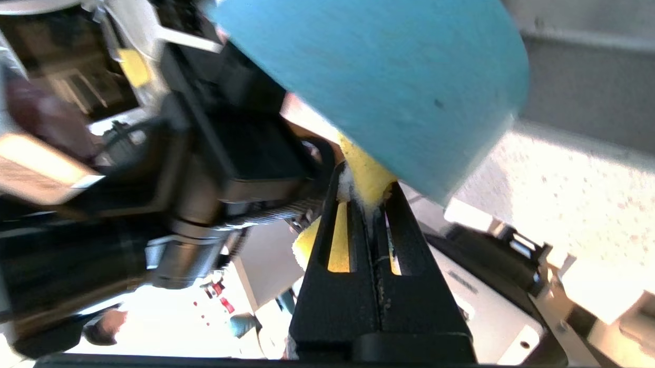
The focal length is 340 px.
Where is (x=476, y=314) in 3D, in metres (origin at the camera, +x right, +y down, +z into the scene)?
(0.170, 0.150, 0.384)

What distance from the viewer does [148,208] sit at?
0.17 m

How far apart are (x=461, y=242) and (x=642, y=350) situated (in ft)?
2.90

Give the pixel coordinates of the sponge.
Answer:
(362, 176)

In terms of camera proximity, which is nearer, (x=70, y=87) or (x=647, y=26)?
(x=647, y=26)

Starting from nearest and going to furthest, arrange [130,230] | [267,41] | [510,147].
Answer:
[267,41] < [130,230] < [510,147]

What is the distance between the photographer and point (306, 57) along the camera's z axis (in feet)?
0.25

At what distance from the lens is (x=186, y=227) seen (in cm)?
18.3

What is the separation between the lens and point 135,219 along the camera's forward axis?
6.96 inches

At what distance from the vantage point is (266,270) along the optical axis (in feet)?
5.38

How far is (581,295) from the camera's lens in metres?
0.99

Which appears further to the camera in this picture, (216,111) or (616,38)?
(616,38)

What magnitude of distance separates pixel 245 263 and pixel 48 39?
3.591 feet

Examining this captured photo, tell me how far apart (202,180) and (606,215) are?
288 mm

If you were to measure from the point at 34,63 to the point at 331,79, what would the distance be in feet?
4.16

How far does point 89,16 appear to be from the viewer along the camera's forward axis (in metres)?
1.00

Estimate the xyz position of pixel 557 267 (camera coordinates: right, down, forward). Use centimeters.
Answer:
(70.5, 25.7, 101.9)

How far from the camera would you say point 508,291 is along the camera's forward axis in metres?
0.43
